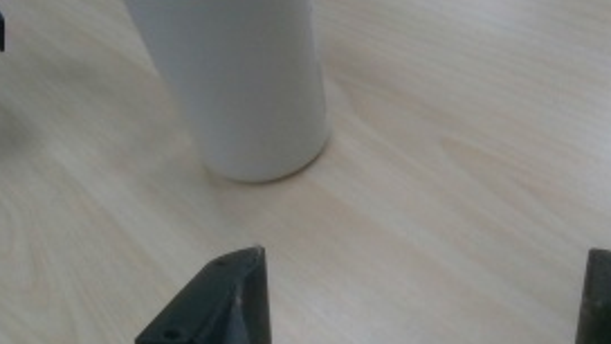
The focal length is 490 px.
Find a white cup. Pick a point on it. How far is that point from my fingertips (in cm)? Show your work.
Where the fingertips would meet: at (417, 273), depth ≈ 11.2 cm
White cup: at (225, 32), depth ≈ 18.2 cm
Forward = object depth − fingertip depth = 18.2 − 11.2 = 7.0 cm
Right of the fingertips ≈ -6.6 cm
Down from the fingertips ≈ -8.6 cm
Straight-line distance = √(forward² + right² + down²) = √(7.0² + (-6.6)² + (-8.6)²) = 12.9 cm
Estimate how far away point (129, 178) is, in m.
0.260
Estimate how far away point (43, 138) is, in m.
0.289
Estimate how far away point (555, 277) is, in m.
0.203
